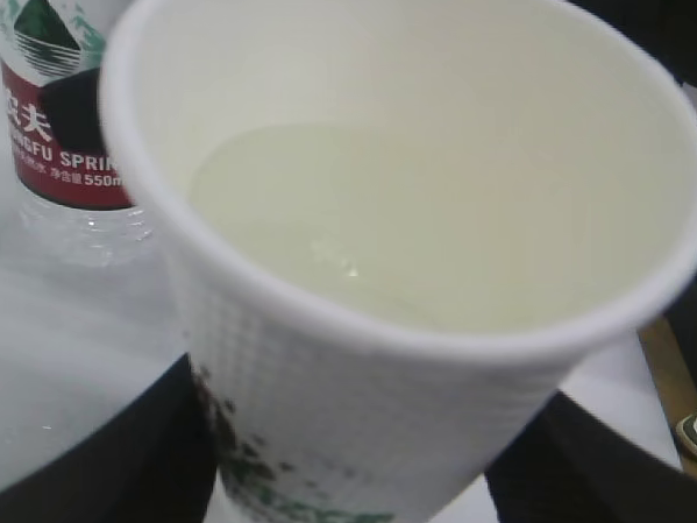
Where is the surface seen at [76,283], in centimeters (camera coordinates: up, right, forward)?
(-1.0, -11.9, 25.1)

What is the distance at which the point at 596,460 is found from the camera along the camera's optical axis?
0.08 meters

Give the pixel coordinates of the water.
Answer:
(351, 223)

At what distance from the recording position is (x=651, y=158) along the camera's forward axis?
0.263ft

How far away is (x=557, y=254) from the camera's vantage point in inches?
3.92

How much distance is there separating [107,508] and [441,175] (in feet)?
0.27

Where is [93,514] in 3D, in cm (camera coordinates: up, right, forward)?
(-2.8, -2.8, 6.5)

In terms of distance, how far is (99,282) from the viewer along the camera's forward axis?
0.25m

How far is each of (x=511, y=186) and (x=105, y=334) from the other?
0.19 metres

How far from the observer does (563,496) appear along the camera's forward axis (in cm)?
8.1

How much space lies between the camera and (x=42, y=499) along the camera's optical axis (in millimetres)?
68

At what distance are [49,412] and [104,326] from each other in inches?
1.64

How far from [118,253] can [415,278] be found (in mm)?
176

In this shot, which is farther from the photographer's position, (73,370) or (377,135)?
(73,370)

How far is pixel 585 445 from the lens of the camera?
8.3cm

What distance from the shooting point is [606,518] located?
68 millimetres

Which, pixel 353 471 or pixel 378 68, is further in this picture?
pixel 378 68
